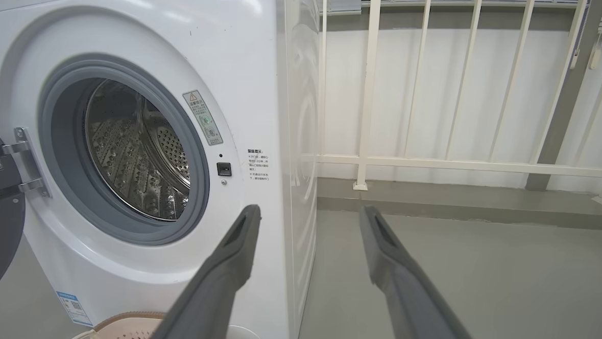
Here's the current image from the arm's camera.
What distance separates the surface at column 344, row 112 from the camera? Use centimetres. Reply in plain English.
The camera is 133.4 centimeters from the surface at column 344, row 112.
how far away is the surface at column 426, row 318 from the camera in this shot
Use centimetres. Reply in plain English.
That's 6.0 centimeters.
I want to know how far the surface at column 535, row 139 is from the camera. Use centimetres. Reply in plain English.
I'd estimate 128.0 centimeters.
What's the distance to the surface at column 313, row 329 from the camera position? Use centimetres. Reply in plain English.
Its depth is about 62.9 centimeters.
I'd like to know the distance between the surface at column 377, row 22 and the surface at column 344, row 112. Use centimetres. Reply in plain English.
That's roughly 41.0 centimeters.
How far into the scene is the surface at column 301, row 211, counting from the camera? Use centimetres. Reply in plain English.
About 54.6 centimeters from the camera.
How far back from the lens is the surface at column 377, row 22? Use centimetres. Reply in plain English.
That's 108.4 centimeters.
